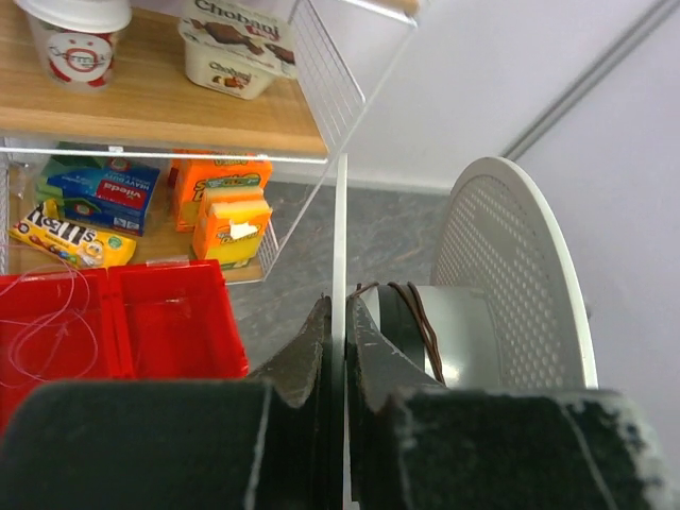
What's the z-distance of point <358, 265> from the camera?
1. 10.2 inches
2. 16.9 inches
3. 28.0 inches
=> 3.
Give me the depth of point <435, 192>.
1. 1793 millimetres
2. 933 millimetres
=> 2.
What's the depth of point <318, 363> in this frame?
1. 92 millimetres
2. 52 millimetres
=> 1.
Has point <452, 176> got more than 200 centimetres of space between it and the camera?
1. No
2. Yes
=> 1.
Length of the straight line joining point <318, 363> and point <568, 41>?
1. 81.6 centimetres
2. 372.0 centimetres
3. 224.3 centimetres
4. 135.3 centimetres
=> 1.
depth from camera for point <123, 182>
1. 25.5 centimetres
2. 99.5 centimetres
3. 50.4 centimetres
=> 3.
